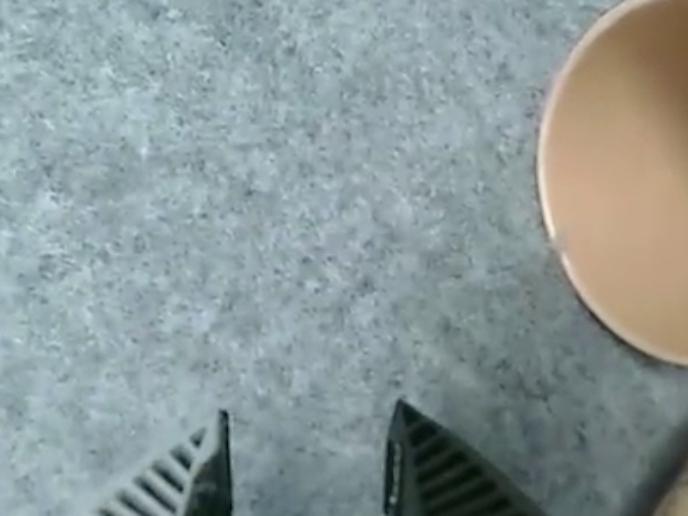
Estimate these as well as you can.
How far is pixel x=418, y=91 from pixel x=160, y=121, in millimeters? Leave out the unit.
66
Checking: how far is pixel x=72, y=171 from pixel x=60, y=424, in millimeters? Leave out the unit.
63
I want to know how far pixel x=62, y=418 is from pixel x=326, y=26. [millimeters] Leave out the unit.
119
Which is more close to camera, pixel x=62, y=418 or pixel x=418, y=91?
pixel x=62, y=418
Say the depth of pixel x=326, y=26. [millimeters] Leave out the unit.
206
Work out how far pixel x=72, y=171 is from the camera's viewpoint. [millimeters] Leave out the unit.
192
